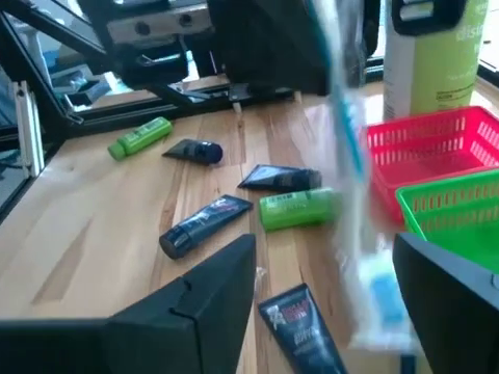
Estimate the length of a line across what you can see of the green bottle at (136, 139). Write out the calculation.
Physical size ≈ 9.9 cm
Edges: (110, 154), (169, 122)
Size in pixels = √((169 - 110)² + (154 - 122)²) = 67 px
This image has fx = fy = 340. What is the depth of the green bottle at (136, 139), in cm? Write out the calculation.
Distance = focal length × physical size / size in pixels = 340 × 9.9 / 67 = 50.2 cm
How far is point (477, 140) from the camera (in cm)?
37.9
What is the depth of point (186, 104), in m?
0.575
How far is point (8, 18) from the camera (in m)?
0.463
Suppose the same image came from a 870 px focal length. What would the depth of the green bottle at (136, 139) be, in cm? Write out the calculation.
Distance = focal length × physical size / size in pixels = 870 × 9.9 / 67 = 128.6 cm
